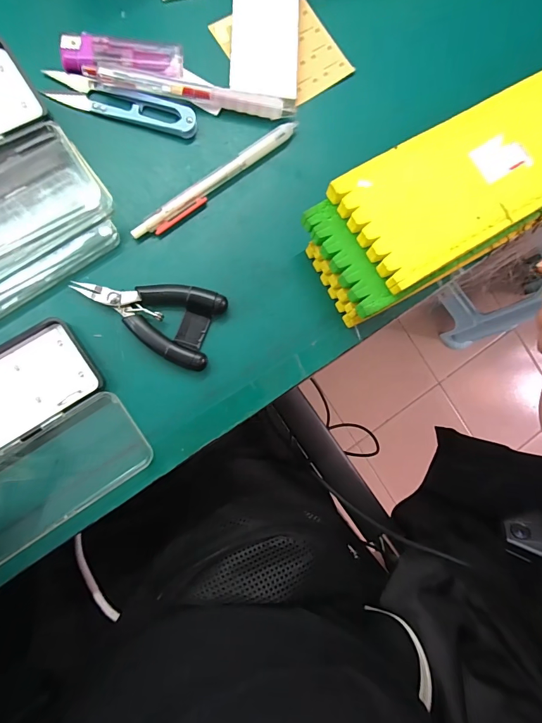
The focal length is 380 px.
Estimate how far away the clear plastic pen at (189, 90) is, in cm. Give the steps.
Edges: (83, 69), (294, 112)
Actual span across the line of sight: about 15.0 cm
Span in the image = sqrt((294 - 83)^2 + (112 - 69)^2) = 215 px
Depth = focal length * actual span / span in the image = 380 * 15.0 / 215 = 26.5 cm
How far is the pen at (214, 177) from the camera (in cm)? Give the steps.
Edges: (132, 237), (296, 124)
Actual span across the line of sight: about 13.9 cm
Span in the image = sqrt((296 - 132)^2 + (237 - 124)^2) = 199 px
Depth = focal length * actual span / span in the image = 380 * 13.9 / 199 = 26.5 cm
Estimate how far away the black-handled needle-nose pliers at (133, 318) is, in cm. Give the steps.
Edges: (70, 282), (207, 331)
Actual span across the line of sight: about 9.7 cm
Span in the image = sqrt((207 - 70)^2 + (331 - 282)^2) = 145 px
Depth = focal length * actual span / span in the image = 380 * 9.7 / 145 = 25.4 cm
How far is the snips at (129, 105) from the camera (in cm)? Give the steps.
Edges: (43, 92), (196, 133)
Actual span across the line of sight: about 10.9 cm
Span in the image = sqrt((196 - 43)^2 + (133 - 92)^2) = 158 px
Depth = focal length * actual span / span in the image = 380 * 10.9 / 158 = 26.2 cm
